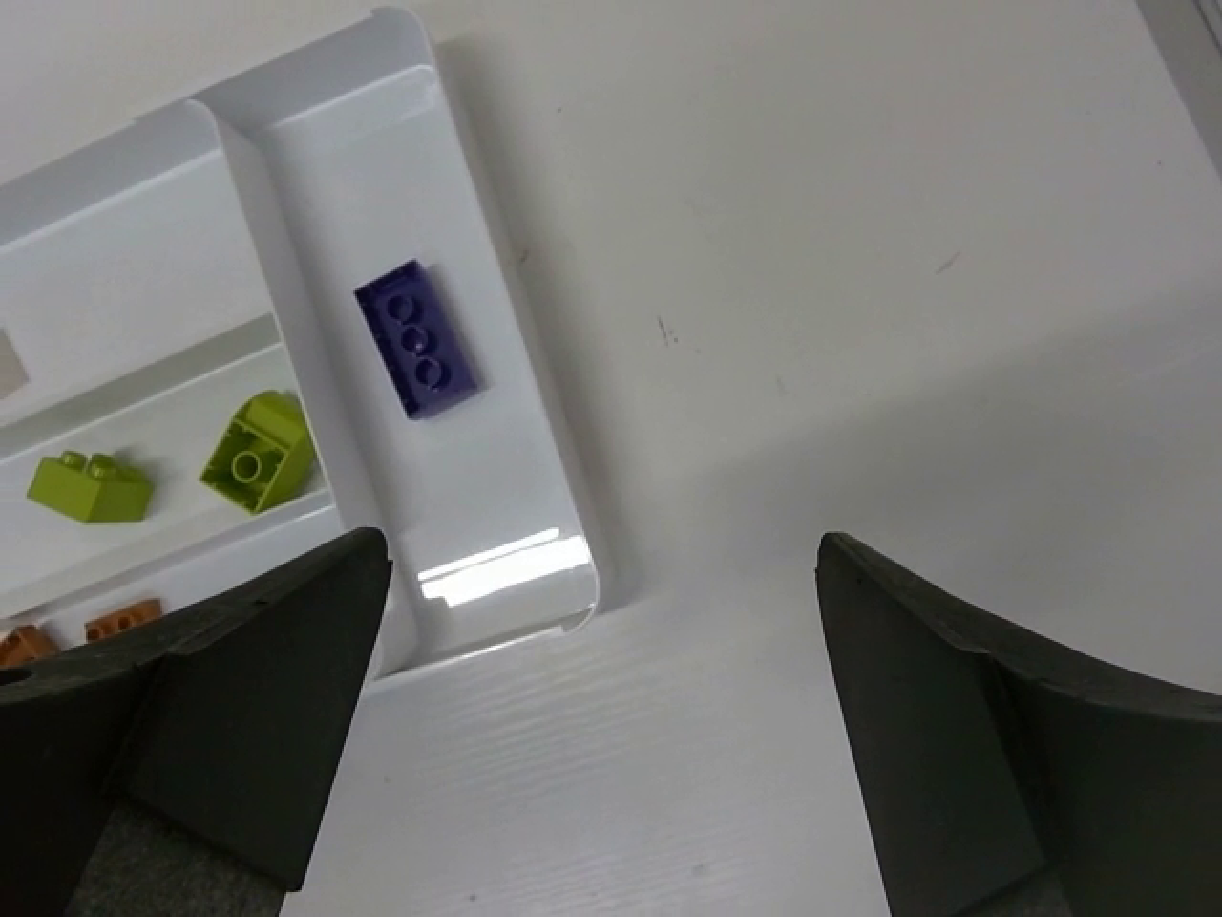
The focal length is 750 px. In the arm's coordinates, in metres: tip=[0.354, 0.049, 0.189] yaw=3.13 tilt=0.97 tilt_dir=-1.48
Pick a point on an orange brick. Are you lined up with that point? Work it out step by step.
Orange brick: pixel (27, 644)
Spot straight below the gripper: (681, 534)
Error right in the picture ≈ -0.300 m
Error up in the picture ≈ -0.051 m
Picture right, in the arm's axes = (cos(yaw), sin(yaw)) = (cos(3.13), sin(3.13)) = (-1.000, 0.012)
Picture up, in the arm's axes = (-sin(yaw), cos(yaw)) = (-0.012, -1.000)
Move = error right × picture right + error up × picture up = -0.300 × (-1.000, 0.012) + (-0.051) × (-0.012, -1.000) = (0.301, 0.047) m
New position = tip + move = (0.354, 0.049) + (0.301, 0.047) = (0.655, 0.096) m
Distance to move = √(0.301² + 0.047²) = 0.305 m
Lined up (within 0.02 m)? 0.305 ≥ 0.02, so no
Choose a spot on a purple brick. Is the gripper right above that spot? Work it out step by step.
Purple brick: pixel (401, 304)
Spot straight below the gripper: (681, 534)
Error right in the picture ≈ -0.122 m
Error up in the picture ≈ 0.101 m
Picture right, in the arm's axes = (cos(yaw), sin(yaw)) = (cos(3.13), sin(3.13)) = (-1.000, 0.012)
Picture up, in the arm's axes = (-sin(yaw), cos(yaw)) = (-0.012, -1.000)
Move = error right × picture right + error up × picture up = -0.122 × (-1.000, 0.012) + 0.101 × (-0.012, -1.000) = (0.121, -0.102) m
New position = tip + move = (0.354, 0.049) + (0.121, -0.102) = (0.475, -0.053) m
Distance to move = √(0.121² + (-0.102)²) = 0.158 m
Lined up (within 0.02 m)? 0.158 ≥ 0.02, so no
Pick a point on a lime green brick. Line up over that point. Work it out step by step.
Lime green brick: pixel (100, 488)
Spot straight below the gripper: (681, 534)
Error right in the picture ≈ -0.245 m
Error up in the picture ≈ 0.019 m
Picture right, in the arm's axes = (cos(yaw), sin(yaw)) = (cos(3.13), sin(3.13)) = (-1.000, 0.012)
Picture up, in the arm's axes = (-sin(yaw), cos(yaw)) = (-0.012, -1.000)
Move = error right × picture right + error up × picture up = -0.245 × (-1.000, 0.012) + 0.019 × (-0.012, -1.000) = (0.245, -0.022) m
New position = tip + move = (0.354, 0.049) + (0.245, -0.022) = (0.599, 0.027) m
Distance to move = √(0.245² + (-0.022)²) = 0.246 m
Lined up already (within 0.02 m)? 0.246 ≥ 0.02, so no
